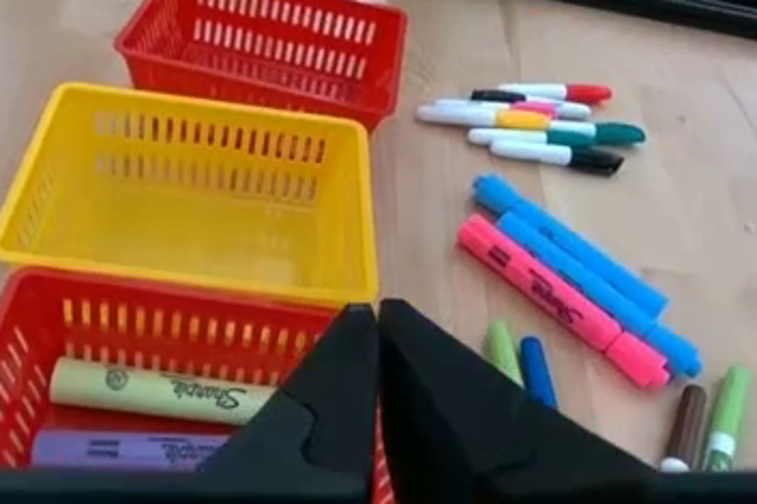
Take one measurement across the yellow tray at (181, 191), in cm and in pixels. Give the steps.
Physical span: about 15.1 cm
Opposite edges: (19, 170), (372, 216)
Span in the image = sqrt((372 - 19)^2 + (216 - 170)^2) = 356 px
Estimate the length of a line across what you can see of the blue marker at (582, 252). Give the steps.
Physical span: about 11.6 cm
Opposite edges: (477, 182), (664, 307)
Span in the image = sqrt((664 - 477)^2 + (307 - 182)^2) = 225 px
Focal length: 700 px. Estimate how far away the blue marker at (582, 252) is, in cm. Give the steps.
Depth = focal length * physical span / span in the image = 700 * 11.6 / 225 = 36.1 cm
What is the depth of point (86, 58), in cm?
44.3
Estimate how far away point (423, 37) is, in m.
0.530
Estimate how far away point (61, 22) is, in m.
0.467
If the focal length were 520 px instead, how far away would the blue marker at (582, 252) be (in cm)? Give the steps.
Depth = focal length * physical span / span in the image = 520 * 11.6 / 225 = 26.8 cm
